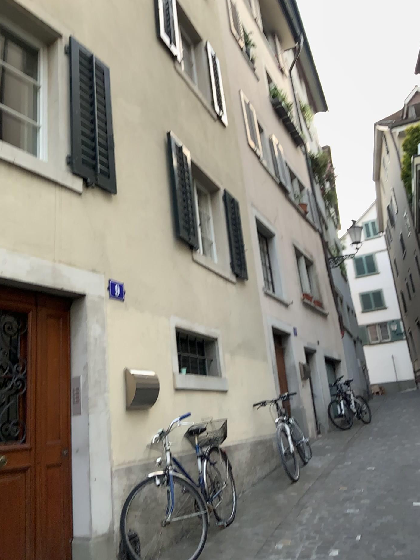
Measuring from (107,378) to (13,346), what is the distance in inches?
30.6

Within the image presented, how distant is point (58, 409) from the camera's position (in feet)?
11.7

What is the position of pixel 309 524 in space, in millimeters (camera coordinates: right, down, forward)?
(853, 2108, 4164)

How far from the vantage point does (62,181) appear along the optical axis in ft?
12.6

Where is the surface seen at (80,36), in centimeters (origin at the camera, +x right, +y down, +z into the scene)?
(-119, -225, 449)

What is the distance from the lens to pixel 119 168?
15.0ft

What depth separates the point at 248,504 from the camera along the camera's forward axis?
4961 millimetres

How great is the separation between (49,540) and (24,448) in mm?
638

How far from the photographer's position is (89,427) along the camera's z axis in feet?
11.7

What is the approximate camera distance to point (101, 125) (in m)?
4.38

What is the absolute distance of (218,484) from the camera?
14.8ft

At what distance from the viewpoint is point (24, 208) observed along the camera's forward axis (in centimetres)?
347

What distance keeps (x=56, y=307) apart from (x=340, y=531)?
2.91 meters

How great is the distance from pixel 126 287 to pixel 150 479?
162 cm

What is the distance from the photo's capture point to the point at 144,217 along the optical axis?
487 centimetres

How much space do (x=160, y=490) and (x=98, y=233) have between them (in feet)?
7.11

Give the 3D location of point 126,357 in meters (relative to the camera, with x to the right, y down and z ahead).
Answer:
(-0.70, 0.65, 4.07)

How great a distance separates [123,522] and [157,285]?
2.18 m
